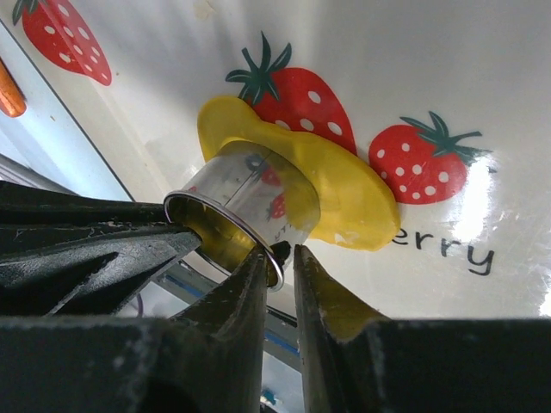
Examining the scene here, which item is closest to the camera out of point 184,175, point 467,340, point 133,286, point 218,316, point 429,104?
point 467,340

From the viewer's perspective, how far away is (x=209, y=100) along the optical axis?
6.23 inches

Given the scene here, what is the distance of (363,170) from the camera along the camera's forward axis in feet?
0.430

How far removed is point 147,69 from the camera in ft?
0.560

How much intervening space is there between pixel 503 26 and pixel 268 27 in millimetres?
66

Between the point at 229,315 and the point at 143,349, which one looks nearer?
the point at 143,349

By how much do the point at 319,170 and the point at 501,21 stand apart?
2.97 inches

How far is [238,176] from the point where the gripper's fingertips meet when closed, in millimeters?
34

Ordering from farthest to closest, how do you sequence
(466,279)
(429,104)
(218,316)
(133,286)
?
(133,286) > (466,279) > (429,104) > (218,316)

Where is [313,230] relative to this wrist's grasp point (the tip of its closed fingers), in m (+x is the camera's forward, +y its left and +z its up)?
(0.028, -0.016, 0.007)

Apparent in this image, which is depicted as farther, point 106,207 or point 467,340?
point 106,207

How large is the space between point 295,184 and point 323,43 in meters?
0.055

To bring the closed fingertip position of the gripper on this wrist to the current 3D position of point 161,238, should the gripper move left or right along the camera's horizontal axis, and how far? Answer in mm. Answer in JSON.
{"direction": "left", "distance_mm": 51}

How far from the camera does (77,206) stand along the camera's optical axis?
0.154 metres

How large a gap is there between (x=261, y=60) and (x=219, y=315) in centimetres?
8.9

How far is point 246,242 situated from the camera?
17.5 cm

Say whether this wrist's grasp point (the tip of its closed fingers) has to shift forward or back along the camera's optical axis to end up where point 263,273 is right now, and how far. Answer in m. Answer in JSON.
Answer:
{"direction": "back", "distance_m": 0.038}

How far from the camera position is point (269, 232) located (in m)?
0.139

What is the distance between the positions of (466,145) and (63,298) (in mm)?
159

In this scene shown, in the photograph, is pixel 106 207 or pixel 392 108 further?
pixel 106 207

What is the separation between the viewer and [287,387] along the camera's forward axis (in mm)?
522

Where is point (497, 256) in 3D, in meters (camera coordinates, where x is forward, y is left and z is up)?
(0.127, -0.078, -0.018)

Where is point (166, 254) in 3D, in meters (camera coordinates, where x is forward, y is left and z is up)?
(0.166, 0.049, -0.021)

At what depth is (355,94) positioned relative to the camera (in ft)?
0.378

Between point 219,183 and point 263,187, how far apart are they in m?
0.017

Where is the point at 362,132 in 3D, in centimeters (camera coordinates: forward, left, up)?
(12.4, -2.9, 2.5)

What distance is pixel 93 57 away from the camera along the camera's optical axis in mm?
191
